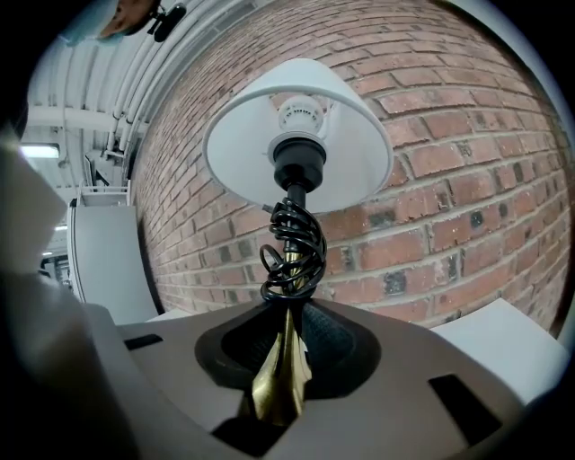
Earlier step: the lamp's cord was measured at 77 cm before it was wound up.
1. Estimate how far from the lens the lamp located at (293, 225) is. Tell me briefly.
That's 0.104 meters.
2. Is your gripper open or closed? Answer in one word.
Closed
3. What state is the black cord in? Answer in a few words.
Coiled around the lamp's stem
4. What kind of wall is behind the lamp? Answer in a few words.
A red brick wall
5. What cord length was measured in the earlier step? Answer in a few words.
77 cm
